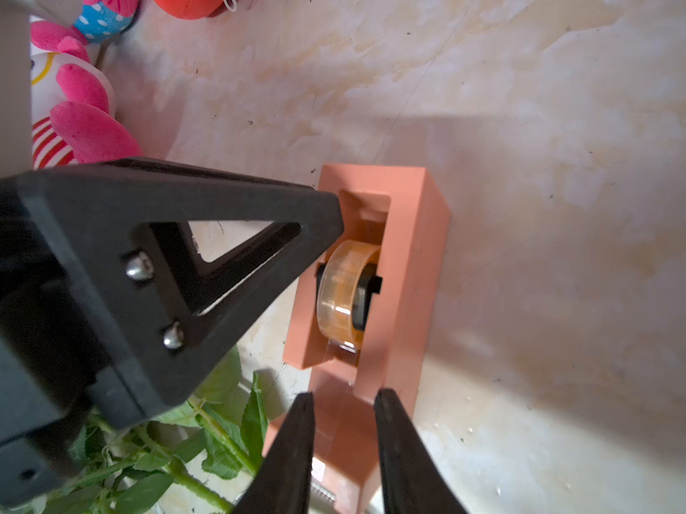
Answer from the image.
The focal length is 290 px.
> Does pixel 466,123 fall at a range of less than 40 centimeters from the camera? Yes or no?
Yes
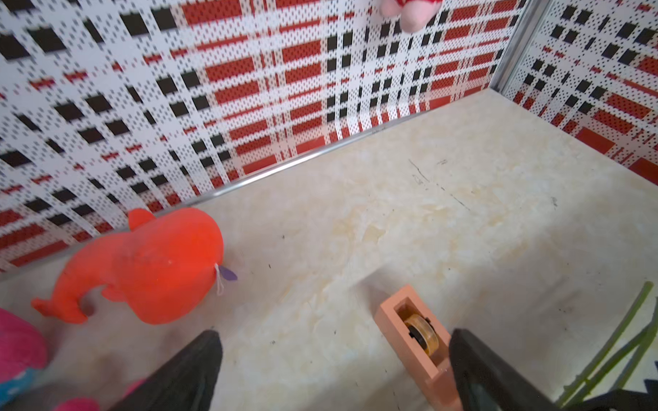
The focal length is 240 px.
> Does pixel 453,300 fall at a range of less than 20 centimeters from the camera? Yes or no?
No
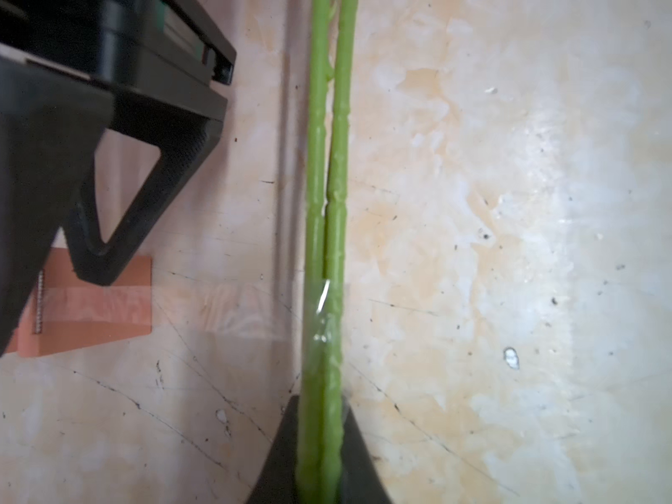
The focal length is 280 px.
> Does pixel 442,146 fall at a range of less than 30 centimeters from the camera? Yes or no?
Yes
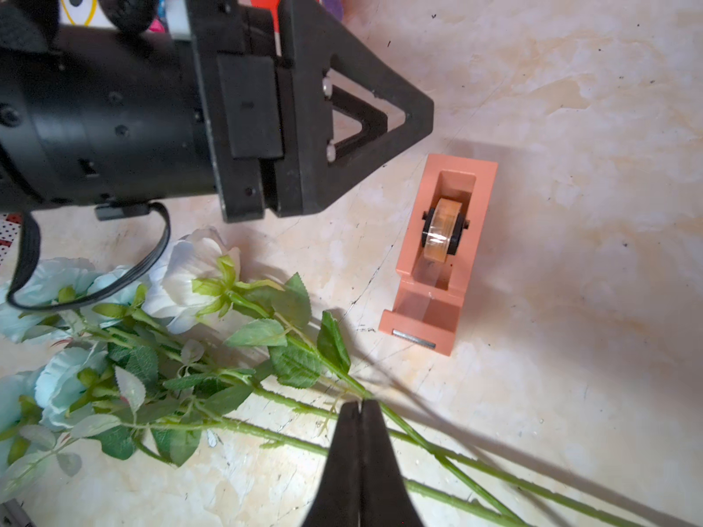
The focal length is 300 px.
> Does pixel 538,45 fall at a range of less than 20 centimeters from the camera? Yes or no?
No
